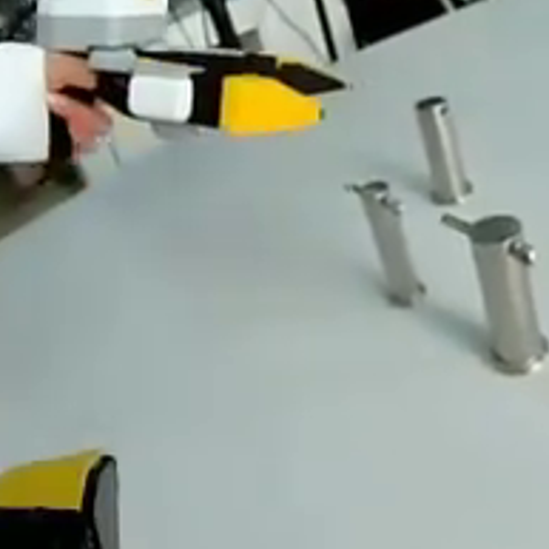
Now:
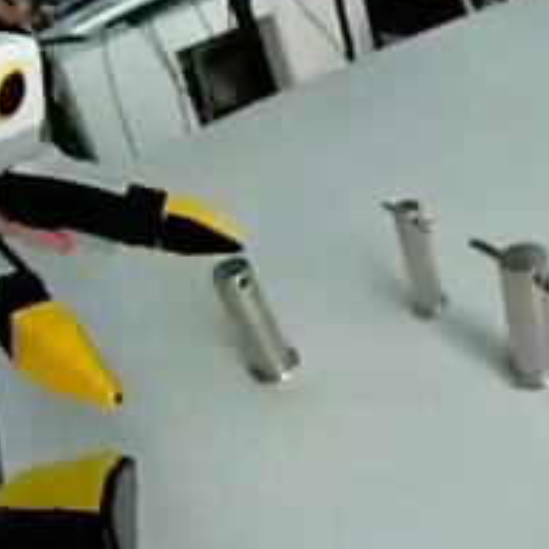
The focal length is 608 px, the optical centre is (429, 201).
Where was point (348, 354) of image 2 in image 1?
[322, 347]
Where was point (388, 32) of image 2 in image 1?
[370, 36]
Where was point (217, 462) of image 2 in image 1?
[186, 464]
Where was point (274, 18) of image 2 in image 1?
[257, 31]
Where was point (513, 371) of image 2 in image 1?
[495, 356]
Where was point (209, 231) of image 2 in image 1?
moved
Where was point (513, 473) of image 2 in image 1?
[497, 464]
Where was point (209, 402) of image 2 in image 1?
[179, 403]
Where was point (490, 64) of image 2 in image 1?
[469, 57]
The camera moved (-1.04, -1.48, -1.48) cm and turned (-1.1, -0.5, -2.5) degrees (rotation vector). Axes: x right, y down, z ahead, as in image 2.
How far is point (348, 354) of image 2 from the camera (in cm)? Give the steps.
In image 1: (322, 347)
Lens distortion: small
Without the rotation = (322, 347) rotated by (1.1, 0.5, 2.5) degrees = (322, 330)
Shift in x = 322 − 348 = -26 px
Pixels from centre = 322 − 429 = -107 px
Depth = (focal length × move right − pixels from centre × move ahead) ÷ shift = (608 × (-1.04) − (-107) × (-1.48)) ÷ (-26) = (-632.32 − 158.36) ÷ (-26) = -790.68 ÷ (-26) = 30.4 cm
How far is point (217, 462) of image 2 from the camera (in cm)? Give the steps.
In image 1: (186, 464)
Lens distortion: too large to triangulate
Estimated depth ≈ 24.2 cm
